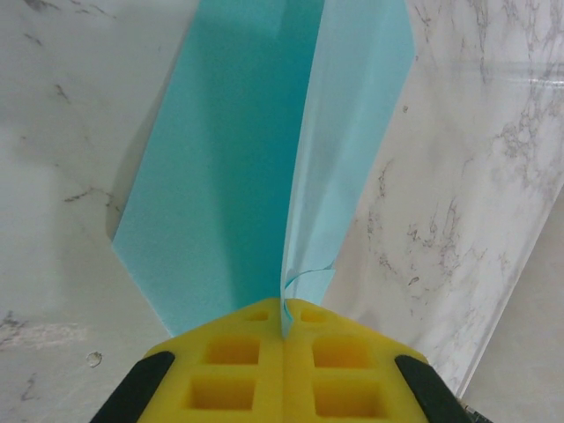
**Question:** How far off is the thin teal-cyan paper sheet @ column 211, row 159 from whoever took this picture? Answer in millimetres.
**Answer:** 99 mm.

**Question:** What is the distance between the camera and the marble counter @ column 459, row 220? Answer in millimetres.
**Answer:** 260 mm.

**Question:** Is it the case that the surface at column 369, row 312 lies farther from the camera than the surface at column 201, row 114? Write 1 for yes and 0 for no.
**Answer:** 1

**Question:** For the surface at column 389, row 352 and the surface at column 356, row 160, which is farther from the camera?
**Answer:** The surface at column 356, row 160.

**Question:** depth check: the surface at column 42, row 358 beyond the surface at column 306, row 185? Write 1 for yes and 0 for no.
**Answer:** 0

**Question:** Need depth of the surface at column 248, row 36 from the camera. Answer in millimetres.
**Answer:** 94 mm.

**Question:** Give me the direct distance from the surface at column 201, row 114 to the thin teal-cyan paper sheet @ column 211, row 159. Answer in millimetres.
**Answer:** 13 mm.

